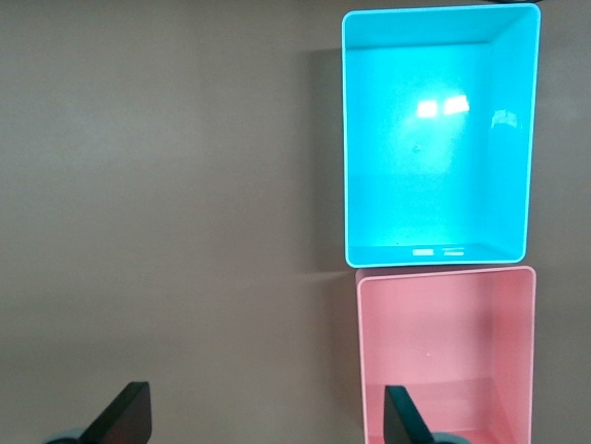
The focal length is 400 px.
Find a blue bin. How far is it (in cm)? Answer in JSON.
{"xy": [433, 134], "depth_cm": 59.8}
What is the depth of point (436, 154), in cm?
60.2
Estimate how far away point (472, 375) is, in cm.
65.4
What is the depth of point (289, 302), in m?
0.643
